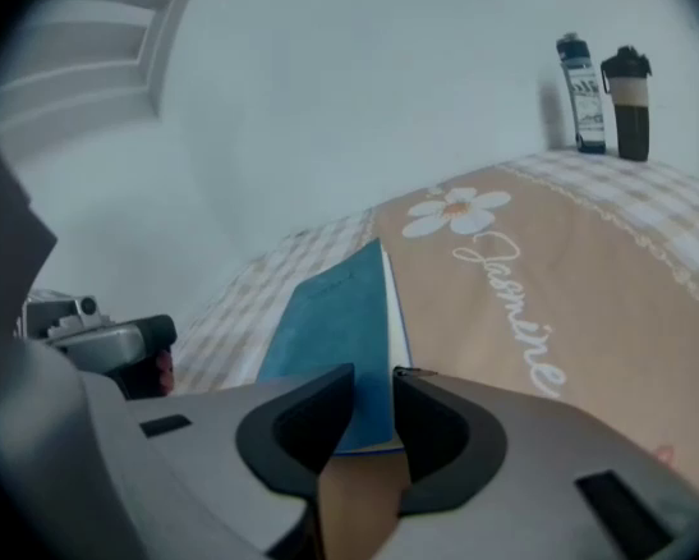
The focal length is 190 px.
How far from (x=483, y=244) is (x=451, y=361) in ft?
0.434

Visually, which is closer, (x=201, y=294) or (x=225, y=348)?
(x=225, y=348)

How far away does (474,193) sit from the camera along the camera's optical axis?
26.6cm

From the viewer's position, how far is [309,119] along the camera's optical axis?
38.2cm

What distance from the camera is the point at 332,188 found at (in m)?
0.481

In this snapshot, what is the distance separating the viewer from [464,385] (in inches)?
2.69

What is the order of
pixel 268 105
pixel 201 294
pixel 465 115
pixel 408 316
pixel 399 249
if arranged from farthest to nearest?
pixel 201 294
pixel 268 105
pixel 465 115
pixel 399 249
pixel 408 316

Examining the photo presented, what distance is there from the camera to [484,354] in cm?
10.1

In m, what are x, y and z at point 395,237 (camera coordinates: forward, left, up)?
(0.281, -0.069, 0.065)

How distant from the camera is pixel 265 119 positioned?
39.7cm

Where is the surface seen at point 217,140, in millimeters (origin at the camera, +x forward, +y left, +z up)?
(449, 411, 412)

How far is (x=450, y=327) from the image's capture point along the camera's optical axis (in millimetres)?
129

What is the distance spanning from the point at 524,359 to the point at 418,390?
0.076m

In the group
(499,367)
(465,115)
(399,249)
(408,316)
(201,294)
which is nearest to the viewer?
(499,367)

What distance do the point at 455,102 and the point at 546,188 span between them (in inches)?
11.21

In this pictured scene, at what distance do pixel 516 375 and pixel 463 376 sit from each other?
3.2 cm

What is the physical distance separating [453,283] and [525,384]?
0.102m

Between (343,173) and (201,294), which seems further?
(201,294)

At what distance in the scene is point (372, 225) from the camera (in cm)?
36.7

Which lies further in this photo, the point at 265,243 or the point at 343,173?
the point at 265,243

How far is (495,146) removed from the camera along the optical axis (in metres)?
0.315

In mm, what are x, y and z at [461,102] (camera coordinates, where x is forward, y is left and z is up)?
(281, -236, 390)

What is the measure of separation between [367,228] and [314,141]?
274 millimetres
